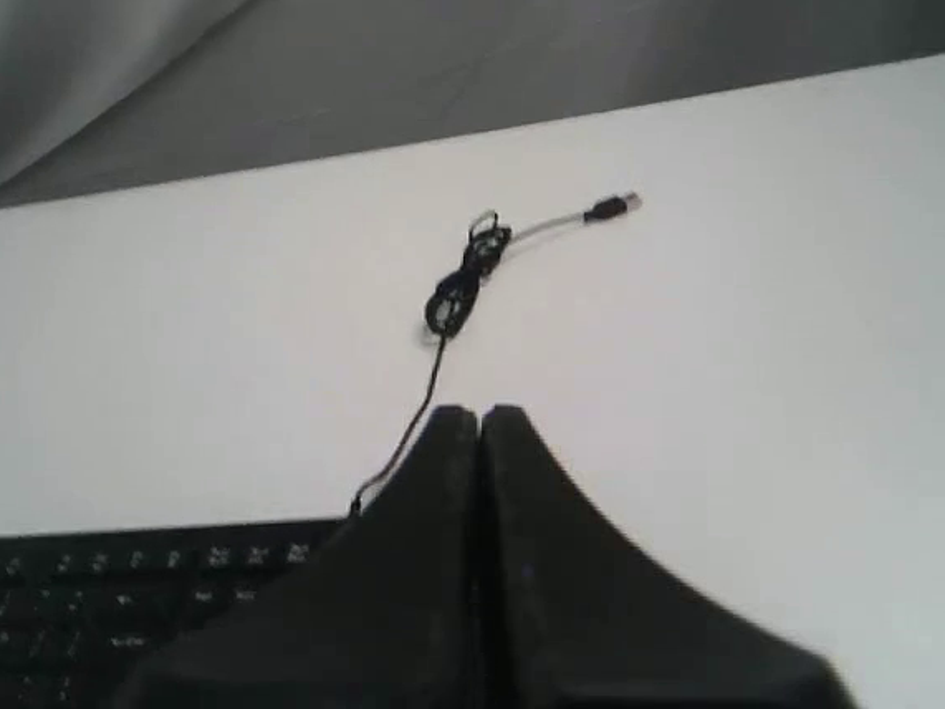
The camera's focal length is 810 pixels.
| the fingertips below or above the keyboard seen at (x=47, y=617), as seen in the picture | above |
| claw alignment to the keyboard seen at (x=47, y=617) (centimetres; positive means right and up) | [-19, -19] |
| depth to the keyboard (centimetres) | 36 |
